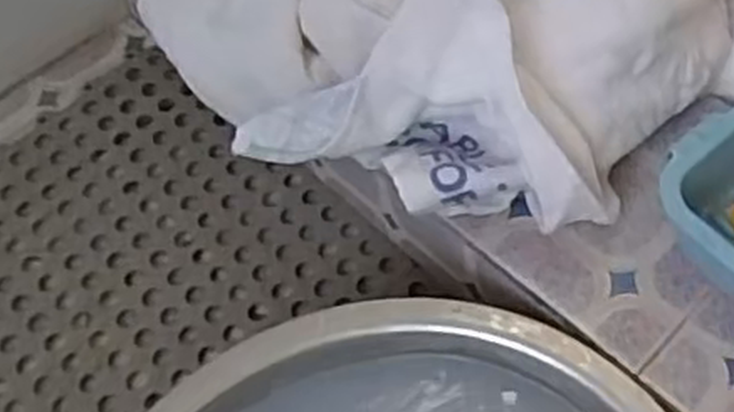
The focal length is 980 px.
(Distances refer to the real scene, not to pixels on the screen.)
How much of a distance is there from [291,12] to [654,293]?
0.265 meters

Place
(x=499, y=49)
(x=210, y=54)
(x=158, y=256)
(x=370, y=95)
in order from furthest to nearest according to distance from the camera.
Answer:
(x=158, y=256), (x=210, y=54), (x=370, y=95), (x=499, y=49)

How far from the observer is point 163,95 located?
770 millimetres

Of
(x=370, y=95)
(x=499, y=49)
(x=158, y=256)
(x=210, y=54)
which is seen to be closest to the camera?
(x=499, y=49)

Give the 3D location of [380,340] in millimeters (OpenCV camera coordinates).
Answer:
(9, 73, 549)

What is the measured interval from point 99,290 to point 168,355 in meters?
0.073

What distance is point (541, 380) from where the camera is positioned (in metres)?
0.519

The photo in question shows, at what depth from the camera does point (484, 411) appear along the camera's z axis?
52.3cm

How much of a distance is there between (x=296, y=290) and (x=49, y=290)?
0.542ft

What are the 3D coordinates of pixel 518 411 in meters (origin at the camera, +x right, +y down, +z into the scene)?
(0.080, 0.107, 0.517)

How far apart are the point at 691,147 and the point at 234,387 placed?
27.3cm

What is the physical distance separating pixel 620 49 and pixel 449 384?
20.2 centimetres

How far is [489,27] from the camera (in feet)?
1.618

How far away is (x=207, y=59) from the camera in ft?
2.080

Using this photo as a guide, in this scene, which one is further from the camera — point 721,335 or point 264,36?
point 264,36

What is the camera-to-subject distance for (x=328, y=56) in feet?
1.901

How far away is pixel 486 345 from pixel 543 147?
11.5 centimetres

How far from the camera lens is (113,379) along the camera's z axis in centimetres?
65.8

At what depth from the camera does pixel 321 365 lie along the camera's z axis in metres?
0.548

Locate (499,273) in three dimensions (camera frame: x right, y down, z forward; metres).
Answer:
(0.075, 0.038, 0.550)

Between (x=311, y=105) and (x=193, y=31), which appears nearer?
(x=311, y=105)

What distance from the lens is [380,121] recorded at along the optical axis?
54.3 cm

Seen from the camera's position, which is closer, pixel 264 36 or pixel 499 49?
pixel 499 49
